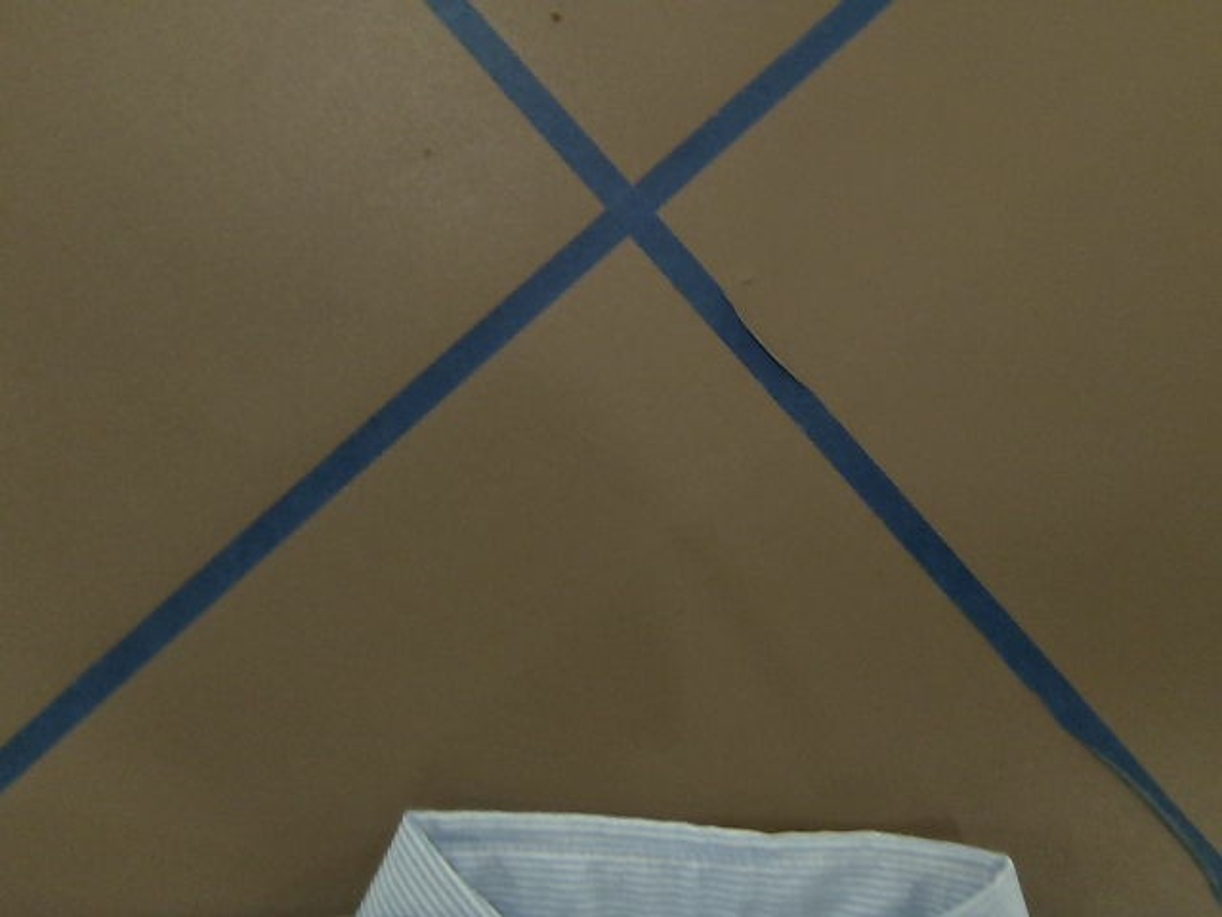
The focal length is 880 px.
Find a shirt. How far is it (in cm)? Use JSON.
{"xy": [455, 864], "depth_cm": 24.2}
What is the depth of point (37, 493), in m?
0.250
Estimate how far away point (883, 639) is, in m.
0.250
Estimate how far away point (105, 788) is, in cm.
24.4
